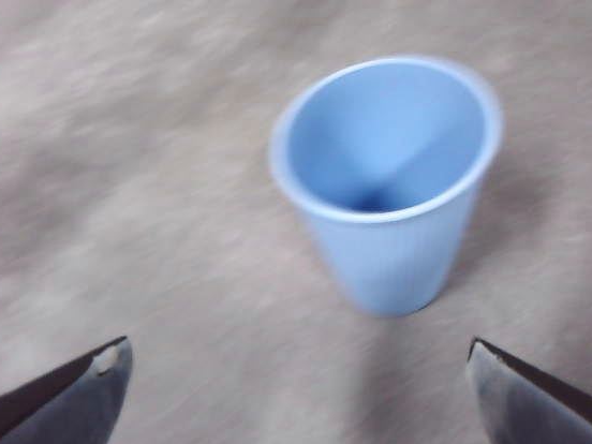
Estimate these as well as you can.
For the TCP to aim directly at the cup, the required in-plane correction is 1.5 inches right and 1.4 inches up.
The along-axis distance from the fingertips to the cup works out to 4.7 inches.
